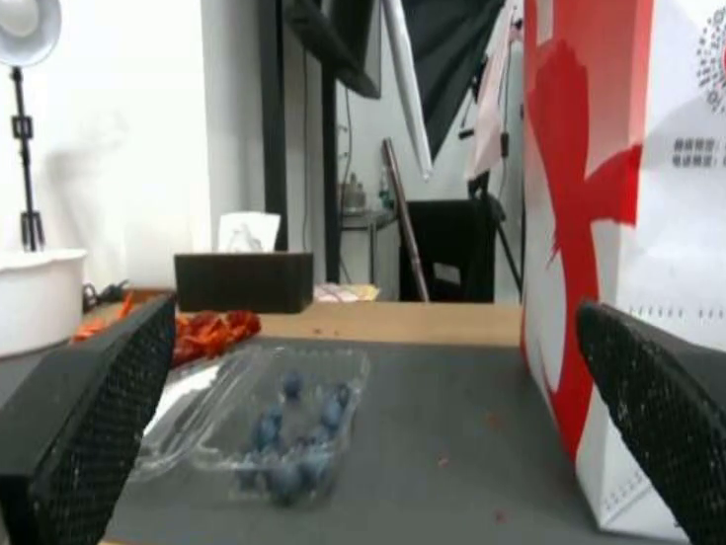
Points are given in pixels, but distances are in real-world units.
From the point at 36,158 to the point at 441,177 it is 220.0cm.
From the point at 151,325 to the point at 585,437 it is 27.6cm.
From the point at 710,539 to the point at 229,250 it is 83.7cm.
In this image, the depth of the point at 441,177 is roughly 284.2cm.
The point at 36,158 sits 97.5cm from the camera.
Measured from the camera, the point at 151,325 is 10.0cm away.
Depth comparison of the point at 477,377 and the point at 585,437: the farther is the point at 477,377.
